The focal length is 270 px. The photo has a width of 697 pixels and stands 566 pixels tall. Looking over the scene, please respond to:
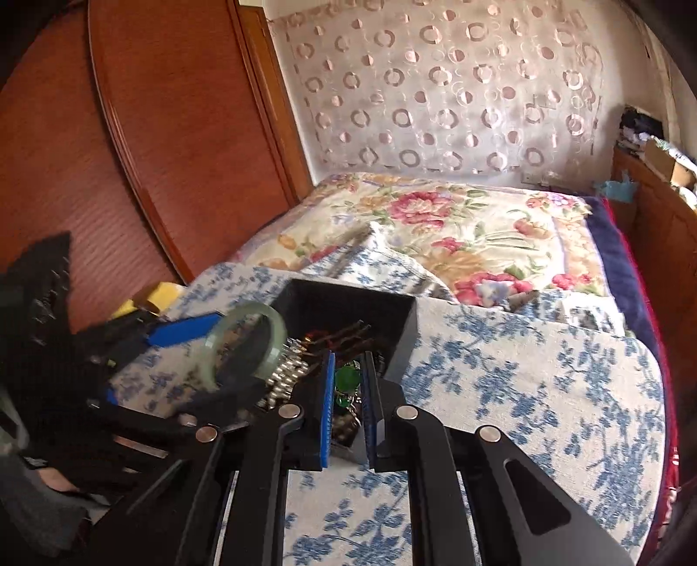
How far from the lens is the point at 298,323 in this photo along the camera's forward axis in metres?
0.27

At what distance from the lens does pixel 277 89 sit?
1614 mm

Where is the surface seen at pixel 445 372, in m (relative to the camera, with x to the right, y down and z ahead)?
(0.084, 0.067, 0.211)

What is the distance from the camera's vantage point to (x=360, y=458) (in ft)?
0.50

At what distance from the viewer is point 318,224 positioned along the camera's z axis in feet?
3.37

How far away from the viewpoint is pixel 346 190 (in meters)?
1.23

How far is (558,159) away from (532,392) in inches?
76.63

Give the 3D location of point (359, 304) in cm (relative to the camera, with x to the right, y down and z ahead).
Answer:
(1.0, 1.0, 23.2)

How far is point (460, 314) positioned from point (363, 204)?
3.258ft

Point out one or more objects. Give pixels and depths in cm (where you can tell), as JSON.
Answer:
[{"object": "box", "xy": [348, 304], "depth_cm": 23.8}, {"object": "bangle", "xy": [274, 343]}, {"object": "green-bead necklace", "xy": [346, 378]}]

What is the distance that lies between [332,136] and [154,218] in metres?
1.66

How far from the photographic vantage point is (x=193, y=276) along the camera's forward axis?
0.90 metres

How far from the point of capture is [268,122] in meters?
1.05

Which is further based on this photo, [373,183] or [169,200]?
[373,183]

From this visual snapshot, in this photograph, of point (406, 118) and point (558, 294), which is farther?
point (406, 118)

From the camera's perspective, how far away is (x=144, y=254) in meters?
0.72

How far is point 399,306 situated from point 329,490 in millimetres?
155

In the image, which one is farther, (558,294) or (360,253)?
(360,253)
